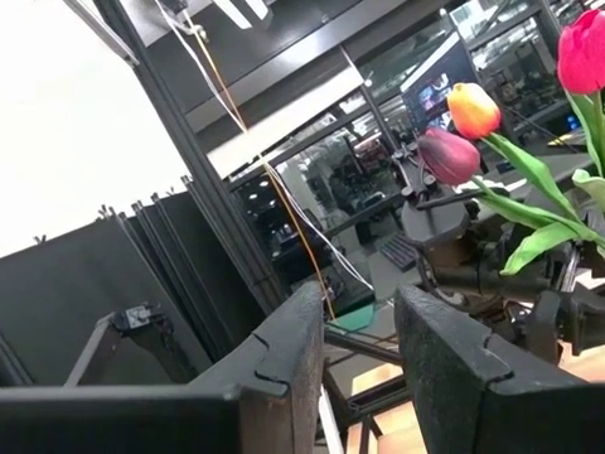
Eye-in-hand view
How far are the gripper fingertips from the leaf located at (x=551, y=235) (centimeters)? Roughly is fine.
29 cm

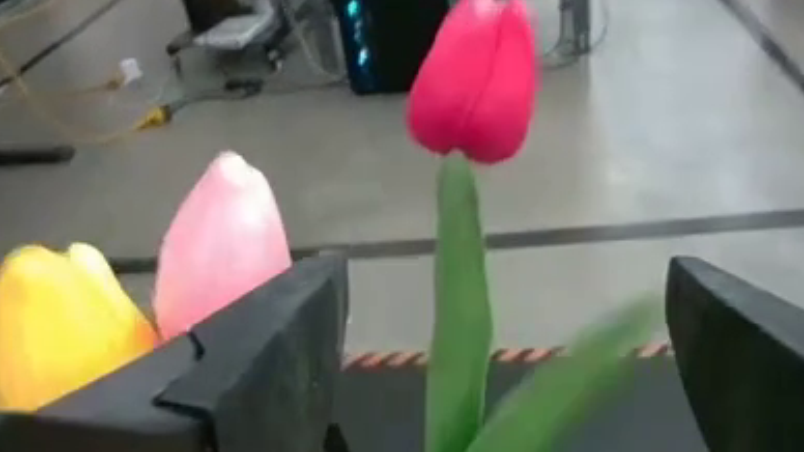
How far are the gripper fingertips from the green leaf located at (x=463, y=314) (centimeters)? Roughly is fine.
5 cm

